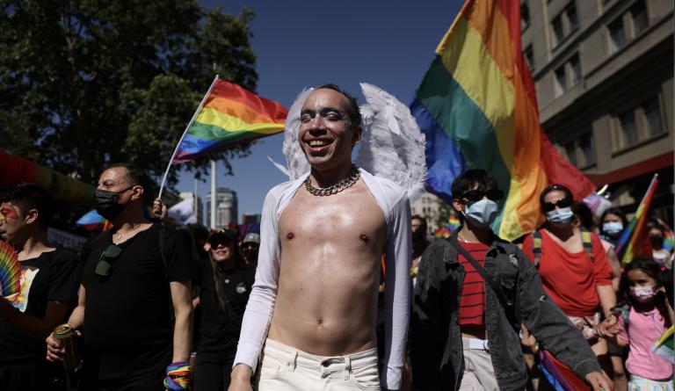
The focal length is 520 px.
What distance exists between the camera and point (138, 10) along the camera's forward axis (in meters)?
16.3

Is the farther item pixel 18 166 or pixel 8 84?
pixel 8 84

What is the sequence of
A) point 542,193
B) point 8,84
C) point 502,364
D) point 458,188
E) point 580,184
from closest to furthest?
1. point 502,364
2. point 458,188
3. point 542,193
4. point 580,184
5. point 8,84

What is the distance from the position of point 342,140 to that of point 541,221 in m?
4.02

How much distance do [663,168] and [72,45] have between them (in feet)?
61.2

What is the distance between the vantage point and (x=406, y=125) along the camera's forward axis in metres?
3.12

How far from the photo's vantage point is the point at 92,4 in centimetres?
1599

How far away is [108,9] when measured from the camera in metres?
16.1

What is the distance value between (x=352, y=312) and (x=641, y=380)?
11.4 feet

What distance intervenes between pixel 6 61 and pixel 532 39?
25.2 metres

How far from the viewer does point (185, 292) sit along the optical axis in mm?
3055

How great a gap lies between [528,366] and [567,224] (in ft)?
4.31

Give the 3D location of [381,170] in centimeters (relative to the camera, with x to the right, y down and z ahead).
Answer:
(26, -15, 308)

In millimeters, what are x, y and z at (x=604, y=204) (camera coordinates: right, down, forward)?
(4434, 146, 8594)

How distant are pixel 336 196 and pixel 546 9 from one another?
29.0 metres

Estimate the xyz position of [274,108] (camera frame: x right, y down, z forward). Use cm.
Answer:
(-84, -116, 689)

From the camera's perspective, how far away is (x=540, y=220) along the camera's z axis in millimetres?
5645

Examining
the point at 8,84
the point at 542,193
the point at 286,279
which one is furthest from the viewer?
the point at 8,84

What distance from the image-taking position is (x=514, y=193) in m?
5.93

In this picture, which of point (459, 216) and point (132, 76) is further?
point (132, 76)

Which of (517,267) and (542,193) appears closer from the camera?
(517,267)

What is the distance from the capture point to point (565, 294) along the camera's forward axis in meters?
4.28

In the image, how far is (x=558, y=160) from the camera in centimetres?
644
